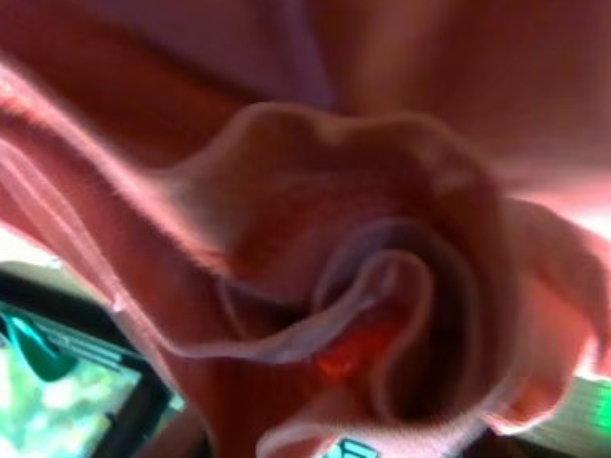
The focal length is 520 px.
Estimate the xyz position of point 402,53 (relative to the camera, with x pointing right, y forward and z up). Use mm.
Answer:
(19, 102, 35)

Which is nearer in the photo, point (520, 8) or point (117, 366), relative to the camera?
point (520, 8)

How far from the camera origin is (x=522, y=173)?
0.363 ft

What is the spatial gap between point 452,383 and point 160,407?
273mm

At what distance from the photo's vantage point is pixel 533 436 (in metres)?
0.216

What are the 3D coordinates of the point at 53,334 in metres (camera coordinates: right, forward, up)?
(-0.170, 0.355, -0.071)

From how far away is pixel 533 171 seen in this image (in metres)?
0.110

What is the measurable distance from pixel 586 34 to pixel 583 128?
0.063 feet

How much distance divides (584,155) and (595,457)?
0.163 m

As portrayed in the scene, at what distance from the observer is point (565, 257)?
4.85 inches

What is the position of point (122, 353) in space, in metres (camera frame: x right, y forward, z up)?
(-0.114, 0.324, -0.077)

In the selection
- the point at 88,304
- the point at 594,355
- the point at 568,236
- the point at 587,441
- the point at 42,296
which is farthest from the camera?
the point at 42,296

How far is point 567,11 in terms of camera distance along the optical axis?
0.087 metres

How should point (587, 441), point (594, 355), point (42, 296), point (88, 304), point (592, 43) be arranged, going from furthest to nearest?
1. point (42, 296)
2. point (88, 304)
3. point (587, 441)
4. point (594, 355)
5. point (592, 43)

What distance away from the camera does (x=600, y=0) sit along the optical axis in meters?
0.083

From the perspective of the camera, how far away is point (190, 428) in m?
0.073

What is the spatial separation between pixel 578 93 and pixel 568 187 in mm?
23

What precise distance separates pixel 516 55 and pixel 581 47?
0.011 metres

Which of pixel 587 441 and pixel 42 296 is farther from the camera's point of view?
pixel 42 296

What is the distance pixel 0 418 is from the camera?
107.1 centimetres

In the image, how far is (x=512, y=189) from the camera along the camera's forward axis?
114 millimetres

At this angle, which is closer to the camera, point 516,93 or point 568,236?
point 516,93
